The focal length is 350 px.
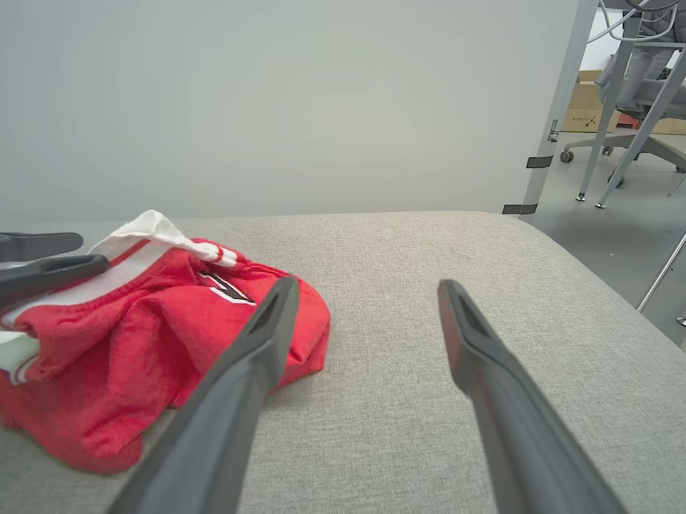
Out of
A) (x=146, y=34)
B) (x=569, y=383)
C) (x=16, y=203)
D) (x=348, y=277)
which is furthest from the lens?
(x=16, y=203)

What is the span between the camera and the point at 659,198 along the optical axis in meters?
1.588

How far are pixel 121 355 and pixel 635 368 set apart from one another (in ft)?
1.118

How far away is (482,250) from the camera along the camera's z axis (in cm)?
38.7

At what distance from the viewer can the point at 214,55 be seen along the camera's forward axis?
21.02 inches

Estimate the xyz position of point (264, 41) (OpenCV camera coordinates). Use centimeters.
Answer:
(-11.8, -32.4, 52.3)

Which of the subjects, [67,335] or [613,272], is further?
[613,272]

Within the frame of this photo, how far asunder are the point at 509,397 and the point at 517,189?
66.8 cm

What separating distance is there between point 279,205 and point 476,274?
428 millimetres

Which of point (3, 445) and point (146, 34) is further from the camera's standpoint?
point (146, 34)

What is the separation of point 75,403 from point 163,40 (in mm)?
546

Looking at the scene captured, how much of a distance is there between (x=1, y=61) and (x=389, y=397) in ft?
2.523

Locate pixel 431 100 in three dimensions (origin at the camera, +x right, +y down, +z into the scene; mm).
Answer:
(145, -256, 562)

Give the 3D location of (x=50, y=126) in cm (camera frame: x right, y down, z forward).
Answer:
(-50.2, -22.4, 59.6)

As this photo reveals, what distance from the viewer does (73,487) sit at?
179mm

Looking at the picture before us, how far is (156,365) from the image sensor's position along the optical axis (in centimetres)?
19.8

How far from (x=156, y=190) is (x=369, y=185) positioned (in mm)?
396

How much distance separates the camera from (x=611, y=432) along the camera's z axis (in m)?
0.205

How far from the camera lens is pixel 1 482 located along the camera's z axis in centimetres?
17.8

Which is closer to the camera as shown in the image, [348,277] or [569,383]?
[569,383]

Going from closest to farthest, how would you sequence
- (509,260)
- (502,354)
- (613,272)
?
(502,354)
(509,260)
(613,272)

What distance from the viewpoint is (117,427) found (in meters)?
0.180

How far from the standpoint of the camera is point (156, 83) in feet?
1.829
